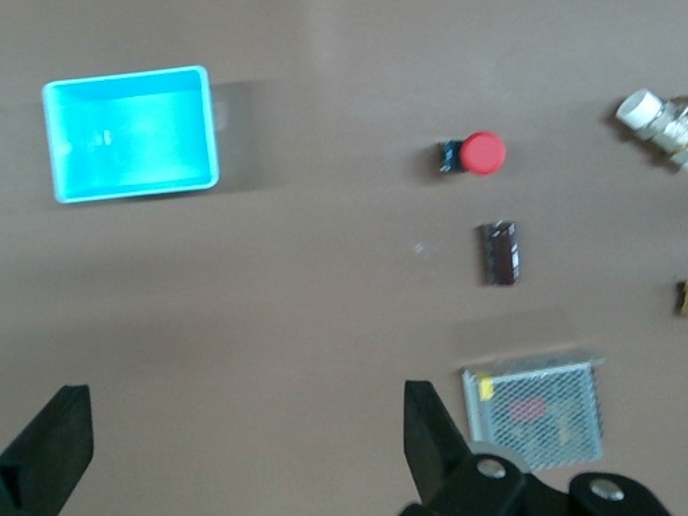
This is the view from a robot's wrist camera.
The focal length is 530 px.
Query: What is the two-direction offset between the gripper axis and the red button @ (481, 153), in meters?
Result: 0.183 m to the right and 0.071 m up.
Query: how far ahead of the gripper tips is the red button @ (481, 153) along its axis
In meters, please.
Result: ~0.308 m.
